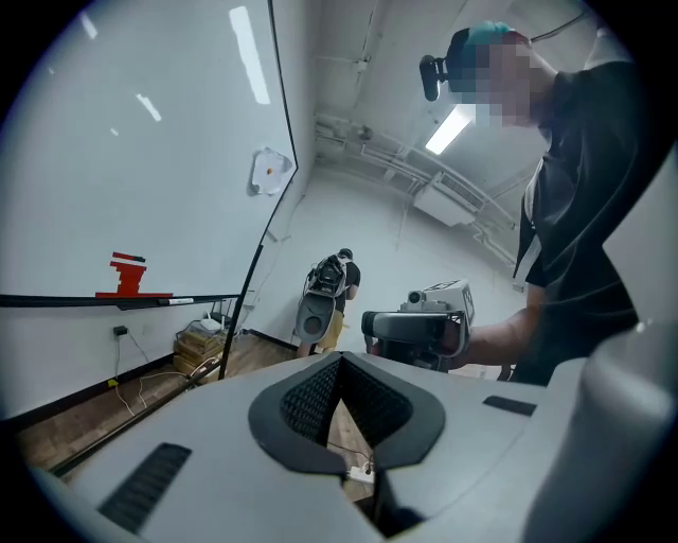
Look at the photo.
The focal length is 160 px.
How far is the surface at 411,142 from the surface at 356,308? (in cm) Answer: 250.3 cm
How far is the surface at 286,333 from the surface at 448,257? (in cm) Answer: 314.2 cm
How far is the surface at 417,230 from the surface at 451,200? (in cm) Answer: 77.4 cm
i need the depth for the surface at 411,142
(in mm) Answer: 1698 mm
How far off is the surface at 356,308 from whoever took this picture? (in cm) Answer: 240.4 cm
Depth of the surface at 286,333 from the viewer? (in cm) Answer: 225.6 cm
